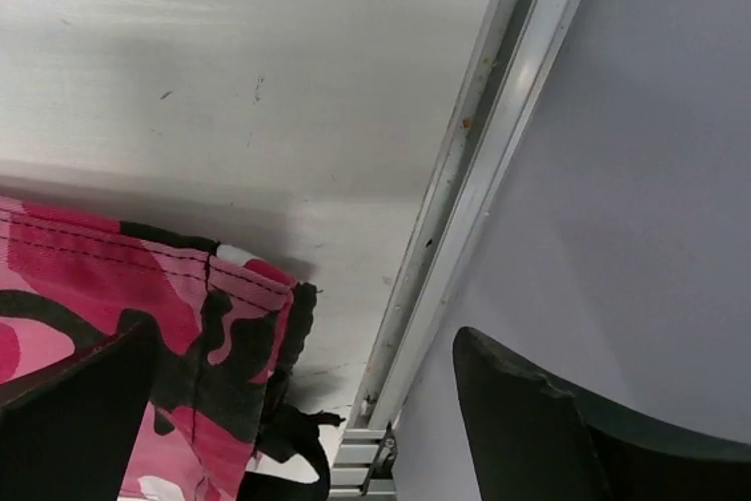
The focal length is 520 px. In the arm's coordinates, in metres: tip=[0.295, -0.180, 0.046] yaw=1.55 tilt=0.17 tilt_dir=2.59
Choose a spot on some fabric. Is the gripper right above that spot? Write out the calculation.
Fabric: at (12, 284)
Going straight down, the gripper lands at: (297, 258)
Offset right in the image: about -0.084 m
Offset up in the image: about 0.009 m, after correcting for the viewing angle (in raw pixels, the point is below the landing spot)
Image right, in the arm's axes = (cos(yaw), sin(yaw)) = (cos(1.55), sin(1.55)) = (0.021, 1.000)
Image up, in the arm's axes = (-sin(yaw), cos(yaw)) = (-1.000, 0.021)
Move = offset right * image right + offset up * image up = -0.084 * (0.021, 1.000) + 0.009 * (-1.000, 0.021) = (-0.011, -0.084) m
Target = tip + move = (0.295, -0.180) + (-0.011, -0.084) = (0.284, -0.264) m
Length of the move = sqrt((-0.011)^2 + (-0.084)^2) = 0.085 m
Lined up (within 0.02 m)? 0.085 >= 0.02, so no
